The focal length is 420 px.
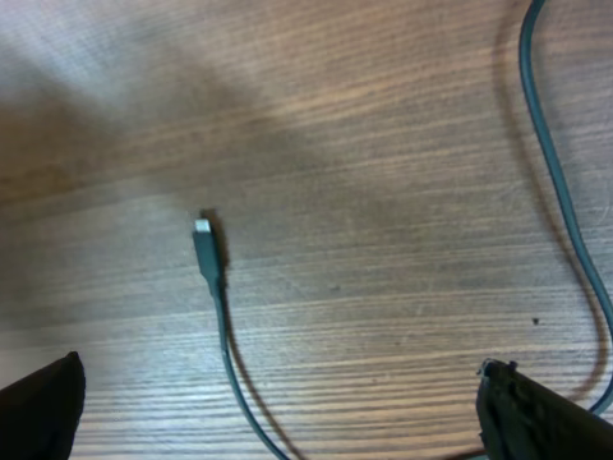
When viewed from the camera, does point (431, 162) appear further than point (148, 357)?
No

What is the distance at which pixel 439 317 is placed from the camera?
0.20 metres

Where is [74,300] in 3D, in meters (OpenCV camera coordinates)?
(-0.133, 0.041, 0.228)

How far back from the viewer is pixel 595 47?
0.513ft

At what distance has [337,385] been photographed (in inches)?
8.53

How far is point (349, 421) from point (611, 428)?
0.17 metres

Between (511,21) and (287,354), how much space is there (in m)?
0.18

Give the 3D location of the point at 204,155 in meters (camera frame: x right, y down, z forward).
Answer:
(-0.048, -0.035, 0.191)

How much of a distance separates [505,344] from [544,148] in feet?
0.29

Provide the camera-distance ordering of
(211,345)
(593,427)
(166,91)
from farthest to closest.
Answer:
(211,345)
(166,91)
(593,427)

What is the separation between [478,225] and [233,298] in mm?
121

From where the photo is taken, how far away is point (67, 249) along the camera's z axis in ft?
0.72

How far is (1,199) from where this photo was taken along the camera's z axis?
0.711 feet

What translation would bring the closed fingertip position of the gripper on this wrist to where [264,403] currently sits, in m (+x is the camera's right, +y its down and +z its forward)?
(-0.017, 0.061, 0.133)

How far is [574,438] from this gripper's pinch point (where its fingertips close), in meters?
0.06

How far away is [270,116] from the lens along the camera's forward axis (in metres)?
0.18

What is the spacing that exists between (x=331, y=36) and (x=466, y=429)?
0.648 feet

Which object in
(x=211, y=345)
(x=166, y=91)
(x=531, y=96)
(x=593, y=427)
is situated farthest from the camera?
(x=211, y=345)

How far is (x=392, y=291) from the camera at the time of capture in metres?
0.20

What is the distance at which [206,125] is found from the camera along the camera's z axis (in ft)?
0.61

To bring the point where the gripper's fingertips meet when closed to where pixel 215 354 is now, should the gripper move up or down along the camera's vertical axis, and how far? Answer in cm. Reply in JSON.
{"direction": "down", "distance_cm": 3.3}

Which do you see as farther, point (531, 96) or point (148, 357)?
point (148, 357)

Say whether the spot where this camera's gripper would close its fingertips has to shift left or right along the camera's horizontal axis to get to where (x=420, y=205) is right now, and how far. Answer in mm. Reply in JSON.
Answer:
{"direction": "right", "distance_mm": 55}

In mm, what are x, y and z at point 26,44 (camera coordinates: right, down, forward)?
(-135, -89, 189)

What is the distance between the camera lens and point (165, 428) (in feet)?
0.81

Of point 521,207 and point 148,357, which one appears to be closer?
point 521,207

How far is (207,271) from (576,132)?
0.555 feet
